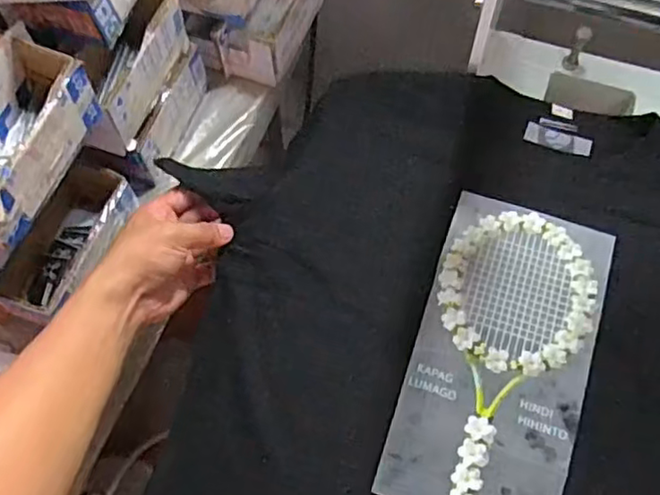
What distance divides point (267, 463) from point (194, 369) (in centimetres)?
9.0

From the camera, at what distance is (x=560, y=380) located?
18.85 inches

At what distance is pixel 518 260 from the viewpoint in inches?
20.52

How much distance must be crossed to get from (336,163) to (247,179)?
0.255 feet

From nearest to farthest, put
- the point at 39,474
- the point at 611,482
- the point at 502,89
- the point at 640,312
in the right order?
the point at 39,474 → the point at 611,482 → the point at 640,312 → the point at 502,89

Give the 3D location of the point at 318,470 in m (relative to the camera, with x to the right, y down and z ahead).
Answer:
(-0.009, 0.160, 0.458)

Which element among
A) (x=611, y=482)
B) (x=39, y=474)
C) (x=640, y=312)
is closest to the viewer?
(x=39, y=474)

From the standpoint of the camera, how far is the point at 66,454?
37.9 cm

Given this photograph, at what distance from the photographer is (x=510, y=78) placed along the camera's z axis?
0.735m

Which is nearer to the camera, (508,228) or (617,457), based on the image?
(617,457)

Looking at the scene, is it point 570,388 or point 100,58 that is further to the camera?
point 100,58

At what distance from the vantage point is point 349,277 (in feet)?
1.686

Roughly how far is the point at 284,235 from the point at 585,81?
1.427 ft

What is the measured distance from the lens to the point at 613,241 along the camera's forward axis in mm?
523

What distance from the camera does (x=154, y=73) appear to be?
63.4cm

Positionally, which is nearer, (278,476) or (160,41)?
(278,476)

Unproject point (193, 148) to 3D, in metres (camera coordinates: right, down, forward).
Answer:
(-0.158, -0.115, 0.727)

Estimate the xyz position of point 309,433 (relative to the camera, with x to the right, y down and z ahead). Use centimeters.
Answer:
(-1.5, 13.6, 46.8)

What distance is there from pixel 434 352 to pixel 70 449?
10.38 inches

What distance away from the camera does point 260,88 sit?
76.3 cm

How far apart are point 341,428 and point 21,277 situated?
0.359 metres

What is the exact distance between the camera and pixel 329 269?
1.696 ft

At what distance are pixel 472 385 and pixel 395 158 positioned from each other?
0.653 feet
